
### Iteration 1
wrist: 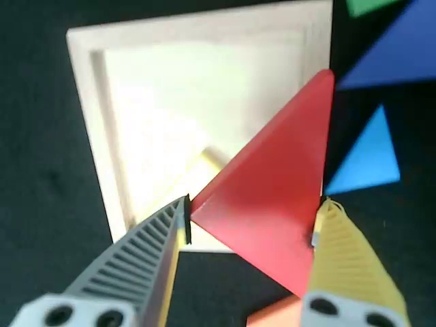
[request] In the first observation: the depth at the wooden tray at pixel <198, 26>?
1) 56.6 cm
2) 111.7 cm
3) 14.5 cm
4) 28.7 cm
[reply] 3
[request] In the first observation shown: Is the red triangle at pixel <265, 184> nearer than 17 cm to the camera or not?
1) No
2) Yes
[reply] 2

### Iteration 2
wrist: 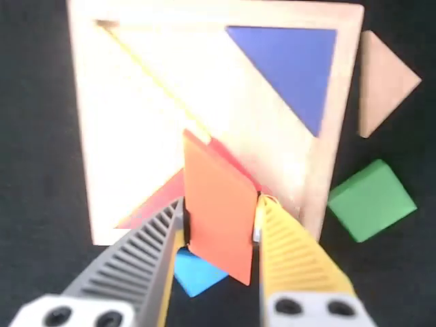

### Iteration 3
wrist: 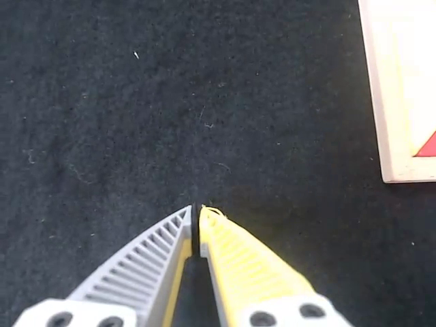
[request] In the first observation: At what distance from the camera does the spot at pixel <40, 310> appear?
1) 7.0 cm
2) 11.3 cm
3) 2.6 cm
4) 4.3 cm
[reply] 1
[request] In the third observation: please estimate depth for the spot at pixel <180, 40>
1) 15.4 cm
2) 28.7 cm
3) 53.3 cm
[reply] 1
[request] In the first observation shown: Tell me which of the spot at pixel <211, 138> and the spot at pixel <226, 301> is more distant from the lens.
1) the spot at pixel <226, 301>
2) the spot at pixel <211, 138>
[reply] 1
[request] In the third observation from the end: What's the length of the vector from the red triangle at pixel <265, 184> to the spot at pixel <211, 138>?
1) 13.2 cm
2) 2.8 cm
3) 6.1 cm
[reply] 3
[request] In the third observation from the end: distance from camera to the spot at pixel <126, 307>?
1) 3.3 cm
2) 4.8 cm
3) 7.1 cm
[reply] 3
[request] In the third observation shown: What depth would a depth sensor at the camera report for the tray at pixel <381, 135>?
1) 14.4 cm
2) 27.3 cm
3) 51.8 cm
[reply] 1
